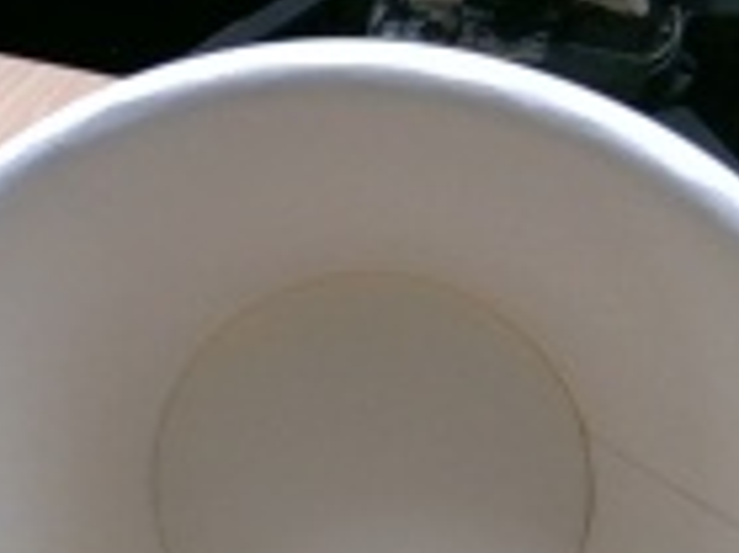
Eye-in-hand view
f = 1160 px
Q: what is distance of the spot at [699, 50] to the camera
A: around 190mm
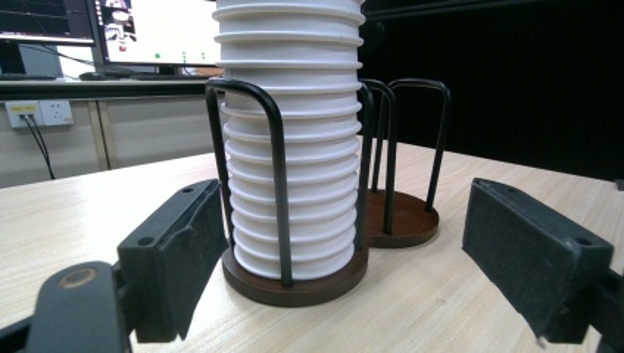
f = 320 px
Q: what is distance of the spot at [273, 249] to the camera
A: around 192mm
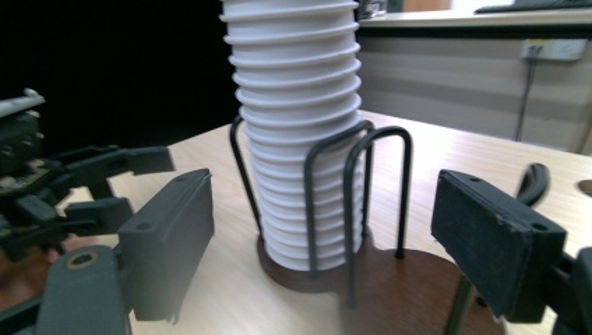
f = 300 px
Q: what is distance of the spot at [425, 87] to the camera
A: around 1502mm
